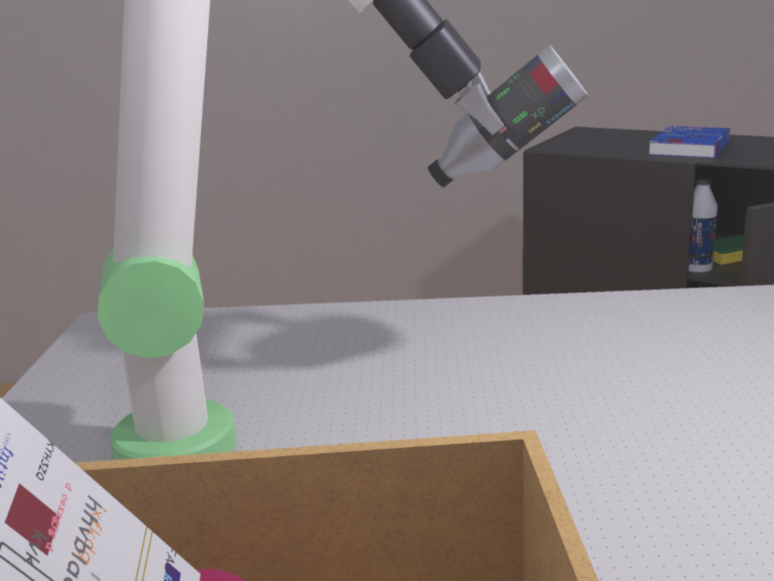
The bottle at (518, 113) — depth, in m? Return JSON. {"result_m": 0.92}
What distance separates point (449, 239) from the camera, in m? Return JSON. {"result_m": 3.35}
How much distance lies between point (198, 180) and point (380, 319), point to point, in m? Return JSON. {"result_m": 1.92}
